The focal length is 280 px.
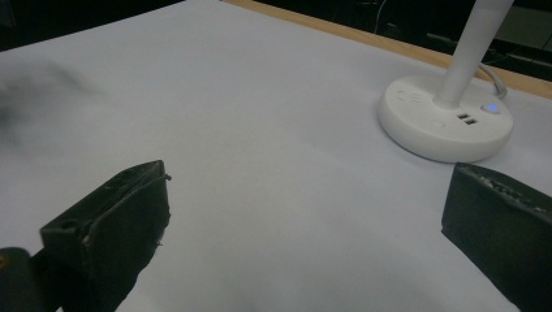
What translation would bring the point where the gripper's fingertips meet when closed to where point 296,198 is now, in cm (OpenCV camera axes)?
(0.8, 2.8, 11.8)

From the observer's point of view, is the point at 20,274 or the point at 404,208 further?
the point at 404,208

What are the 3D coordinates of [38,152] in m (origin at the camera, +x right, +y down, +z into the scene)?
(-0.226, -0.003, 0.268)

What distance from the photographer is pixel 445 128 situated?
0.249 metres

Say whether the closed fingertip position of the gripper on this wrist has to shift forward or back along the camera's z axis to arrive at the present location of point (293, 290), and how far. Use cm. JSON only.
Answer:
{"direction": "forward", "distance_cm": 6.6}

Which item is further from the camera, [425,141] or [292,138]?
[292,138]

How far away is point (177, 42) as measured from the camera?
0.449 metres

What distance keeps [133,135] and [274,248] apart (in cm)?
18.9

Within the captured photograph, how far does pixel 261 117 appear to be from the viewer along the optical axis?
30.8 centimetres

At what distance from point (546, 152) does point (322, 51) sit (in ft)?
0.947

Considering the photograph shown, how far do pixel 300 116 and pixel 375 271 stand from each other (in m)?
0.175

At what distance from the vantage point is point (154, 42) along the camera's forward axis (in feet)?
1.470

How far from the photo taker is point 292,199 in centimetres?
22.9

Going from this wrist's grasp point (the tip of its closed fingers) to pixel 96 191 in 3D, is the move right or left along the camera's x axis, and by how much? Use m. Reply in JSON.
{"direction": "left", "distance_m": 0.053}

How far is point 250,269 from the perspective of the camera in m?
0.188

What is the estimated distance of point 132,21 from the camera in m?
0.509

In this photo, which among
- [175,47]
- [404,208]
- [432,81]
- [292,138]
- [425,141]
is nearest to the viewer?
[404,208]

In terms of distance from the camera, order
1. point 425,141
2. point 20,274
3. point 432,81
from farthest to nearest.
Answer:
1. point 432,81
2. point 425,141
3. point 20,274

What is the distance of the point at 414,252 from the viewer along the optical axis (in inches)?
7.69

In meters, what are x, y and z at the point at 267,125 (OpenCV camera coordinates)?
(-0.008, -0.032, 0.298)

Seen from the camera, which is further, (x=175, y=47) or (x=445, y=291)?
(x=175, y=47)

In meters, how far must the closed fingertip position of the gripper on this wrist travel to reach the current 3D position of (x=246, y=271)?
0.106

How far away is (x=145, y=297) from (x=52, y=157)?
0.582 feet

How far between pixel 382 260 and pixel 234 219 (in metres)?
0.109

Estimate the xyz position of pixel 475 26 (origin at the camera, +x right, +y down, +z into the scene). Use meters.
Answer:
(0.157, -0.101, 0.220)

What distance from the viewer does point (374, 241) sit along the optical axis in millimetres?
202

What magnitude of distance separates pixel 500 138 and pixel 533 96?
16.3 cm
